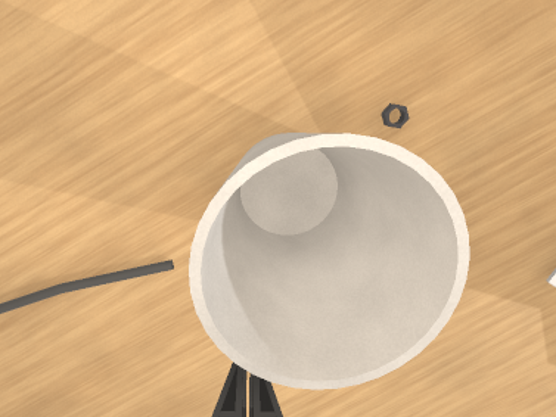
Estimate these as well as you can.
Operator: What's the distance from my viewpoint to the cup at [328, 260]? Use a full sentence.
Robot: Looking through the camera, the cup at [328, 260] is about 0.161 metres away.
Operator: Compute the depth of the nut at [401, 115] in camera coordinates. Use a full sentence.
Robot: The camera is separated from the nut at [401, 115] by 0.175 metres.
Operator: which one closer to camera, the point at [457, 158] or the point at [487, 344]? Use a full sentence.
Robot: Checking the point at [457, 158] against the point at [487, 344], the one with less depth is the point at [457, 158].
Operator: how far away is the point at [68, 261] from the camera in this shot
Use a full sentence.
Robot: In camera coordinates, the point at [68, 261] has a depth of 0.181 metres.
Operator: Can you tell how far the point at [378, 404] is from the camera? Tell me briefly.
Robot: The point at [378, 404] is at a depth of 0.228 metres.
Operator: please estimate depth for the point at [15, 151]
Tell me briefly.
Robot: The depth of the point at [15, 151] is 0.163 metres.
Operator: What's the distance from my viewpoint to the point at [14, 205]? Tell me briefly.
Robot: The depth of the point at [14, 205] is 0.170 metres.
